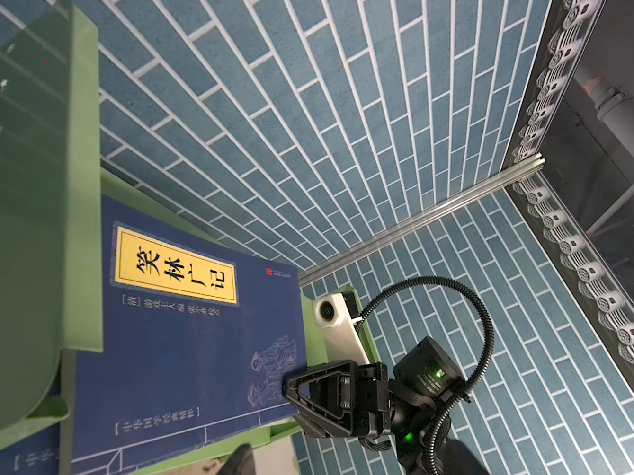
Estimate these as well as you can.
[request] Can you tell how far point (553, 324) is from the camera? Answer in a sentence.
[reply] The camera sees point (553, 324) at a depth of 0.740 m.
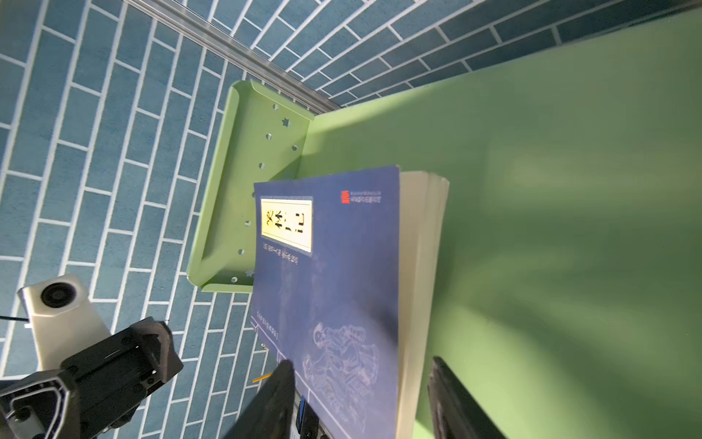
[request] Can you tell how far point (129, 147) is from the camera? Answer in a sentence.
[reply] The camera sees point (129, 147) at a depth of 0.461 m.
